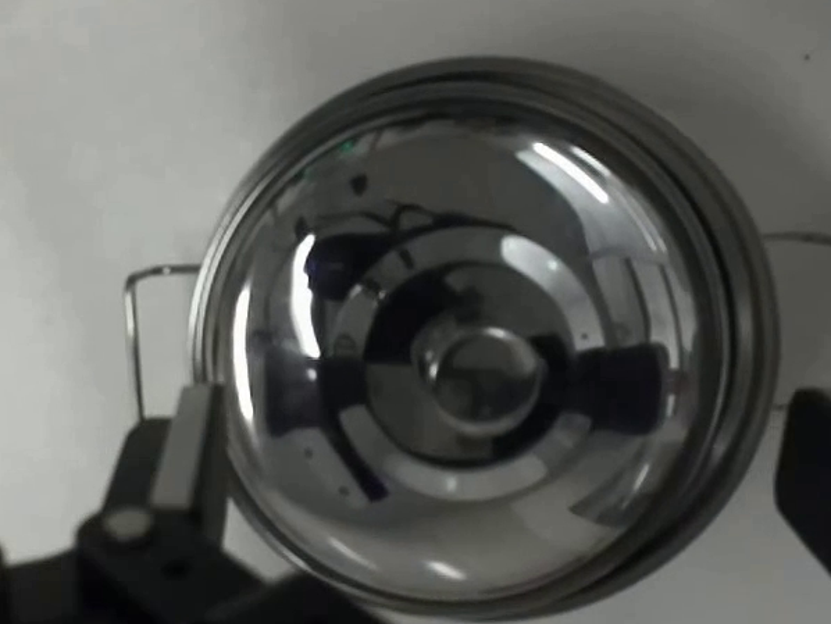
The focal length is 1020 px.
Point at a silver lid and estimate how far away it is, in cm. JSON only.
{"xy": [443, 527], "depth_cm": 17.7}
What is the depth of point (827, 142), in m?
0.196
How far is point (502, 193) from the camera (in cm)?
16.5
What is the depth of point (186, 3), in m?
0.206
